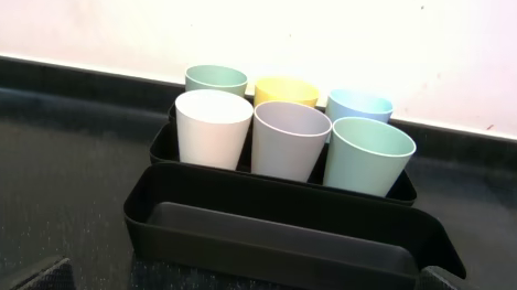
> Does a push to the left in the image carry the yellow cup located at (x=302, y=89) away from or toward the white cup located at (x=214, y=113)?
toward
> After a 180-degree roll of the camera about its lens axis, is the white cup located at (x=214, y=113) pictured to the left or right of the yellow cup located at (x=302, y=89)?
right
